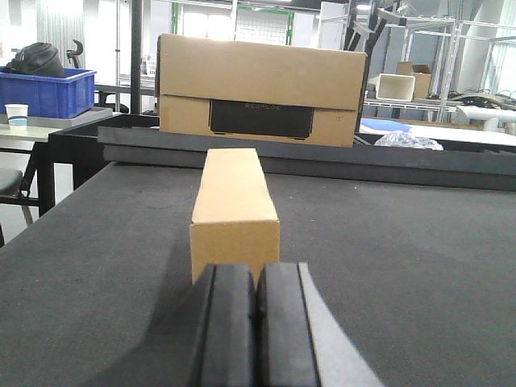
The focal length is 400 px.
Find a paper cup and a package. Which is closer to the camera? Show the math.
Paper cup: at (16, 115), depth ≈ 144.8 cm
Package: at (235, 202), depth ≈ 27.4 cm
Comparison: 27.4 < 144.8
Answer: package
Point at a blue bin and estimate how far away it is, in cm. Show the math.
Pixel: (44, 89)
Edge pixels: (46, 116), (47, 76)
Span in the image = √((47 − 46)² + (116 − 76)²) = 40 px
Physical span ≈ 15.5 cm
Distance from the camera = focal length × physical span ÷ span in the image = 400 × 15.5 ÷ 40 = 155.0 cm
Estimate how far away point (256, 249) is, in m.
0.248
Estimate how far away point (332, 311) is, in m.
0.425
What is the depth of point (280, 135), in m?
0.969
